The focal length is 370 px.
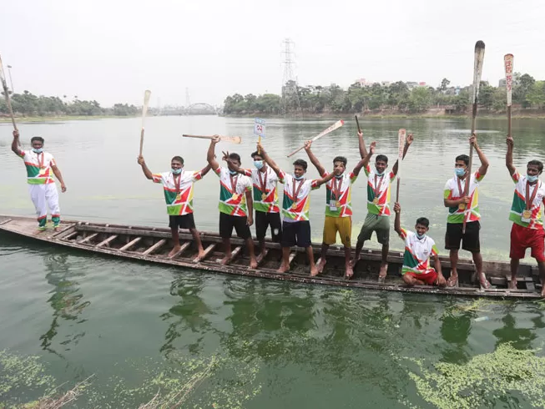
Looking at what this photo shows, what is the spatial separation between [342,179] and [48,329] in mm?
5244

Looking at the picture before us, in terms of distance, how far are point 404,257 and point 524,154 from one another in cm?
2161

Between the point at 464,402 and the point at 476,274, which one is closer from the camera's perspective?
the point at 464,402

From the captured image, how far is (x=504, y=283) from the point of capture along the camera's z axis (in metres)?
6.49

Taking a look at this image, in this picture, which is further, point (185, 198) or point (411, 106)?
point (411, 106)

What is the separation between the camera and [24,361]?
5033 millimetres

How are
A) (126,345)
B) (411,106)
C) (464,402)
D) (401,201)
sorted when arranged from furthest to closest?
(411,106) > (401,201) > (126,345) > (464,402)

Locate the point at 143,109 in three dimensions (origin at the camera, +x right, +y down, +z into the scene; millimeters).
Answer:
(-2827, -2071, 8234)

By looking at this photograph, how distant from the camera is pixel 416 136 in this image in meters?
37.9

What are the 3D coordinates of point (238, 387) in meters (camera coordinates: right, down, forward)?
(-0.41, 2.19, 4.49)

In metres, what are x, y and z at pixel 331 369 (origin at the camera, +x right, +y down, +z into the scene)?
(0.76, 2.11, 4.77)

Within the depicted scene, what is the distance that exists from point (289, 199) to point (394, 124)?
53.5 meters

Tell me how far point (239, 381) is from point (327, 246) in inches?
125

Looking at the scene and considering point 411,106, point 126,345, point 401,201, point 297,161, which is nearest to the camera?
point 126,345

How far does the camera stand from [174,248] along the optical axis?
316 inches

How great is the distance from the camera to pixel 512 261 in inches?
245

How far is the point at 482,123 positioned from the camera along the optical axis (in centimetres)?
5213

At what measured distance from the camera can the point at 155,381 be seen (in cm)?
462

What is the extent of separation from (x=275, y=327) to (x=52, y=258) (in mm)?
5738

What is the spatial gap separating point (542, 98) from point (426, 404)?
68.1m

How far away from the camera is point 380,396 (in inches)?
170

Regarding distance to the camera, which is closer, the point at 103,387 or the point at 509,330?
the point at 103,387

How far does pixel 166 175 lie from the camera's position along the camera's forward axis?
7.37 m
